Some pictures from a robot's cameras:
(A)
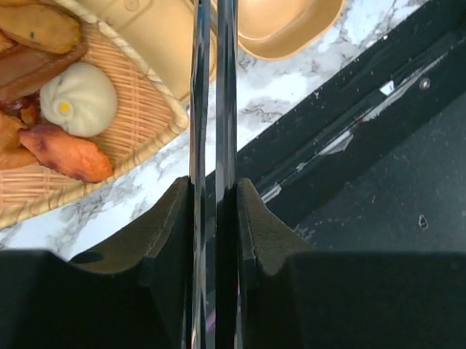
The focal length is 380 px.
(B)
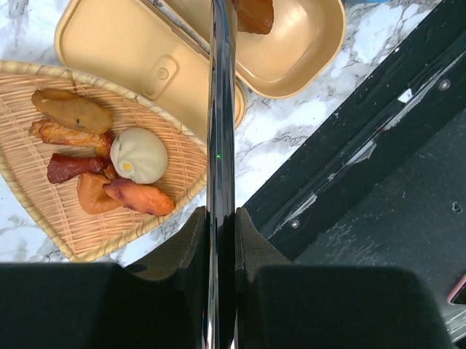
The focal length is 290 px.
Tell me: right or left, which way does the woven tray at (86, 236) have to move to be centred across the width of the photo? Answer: right
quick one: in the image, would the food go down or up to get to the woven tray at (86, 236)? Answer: down
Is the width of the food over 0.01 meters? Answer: yes
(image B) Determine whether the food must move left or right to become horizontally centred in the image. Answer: right
